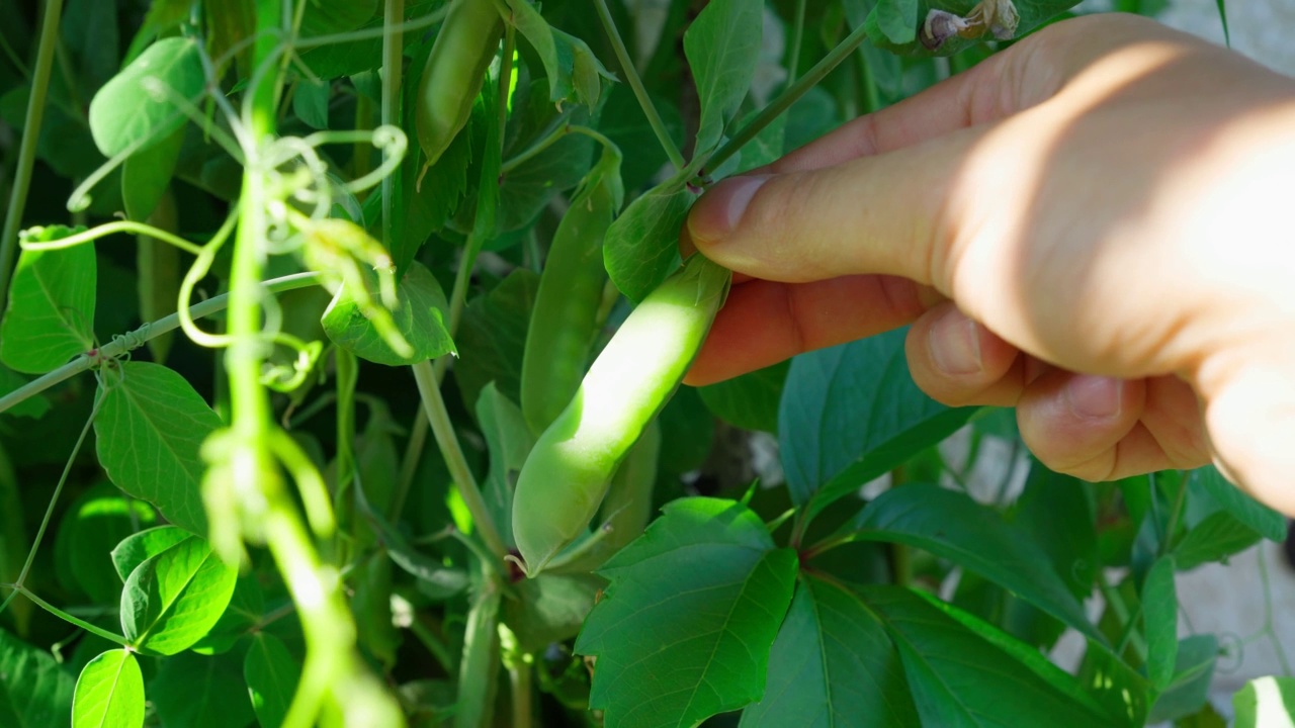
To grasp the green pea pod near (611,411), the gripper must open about 1.6 cm.
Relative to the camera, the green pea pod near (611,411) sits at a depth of 29.7 cm.
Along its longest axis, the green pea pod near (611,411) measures 7.2 cm.
